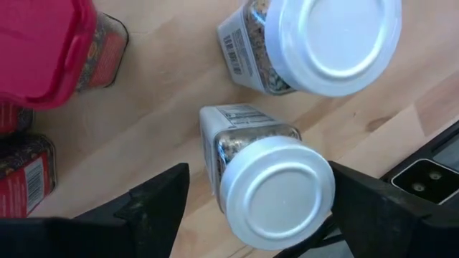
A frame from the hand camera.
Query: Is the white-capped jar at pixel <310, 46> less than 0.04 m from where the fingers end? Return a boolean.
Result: false
